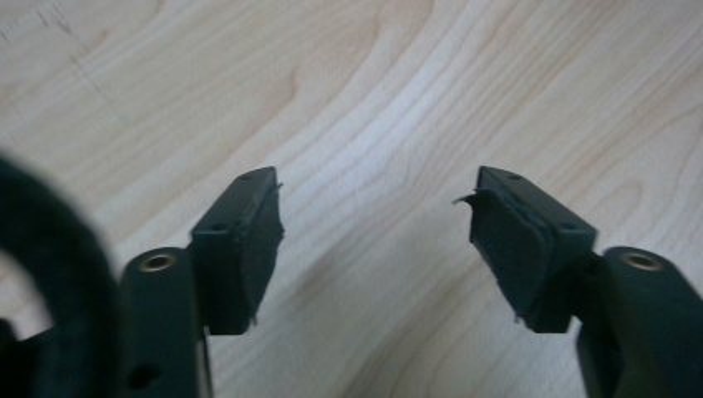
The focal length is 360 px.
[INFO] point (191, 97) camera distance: 16.2 cm
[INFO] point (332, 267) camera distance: 12.2 cm
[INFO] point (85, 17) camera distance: 19.4 cm
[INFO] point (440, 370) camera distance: 10.6 cm
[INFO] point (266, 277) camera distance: 8.7 cm
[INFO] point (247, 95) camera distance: 16.0 cm
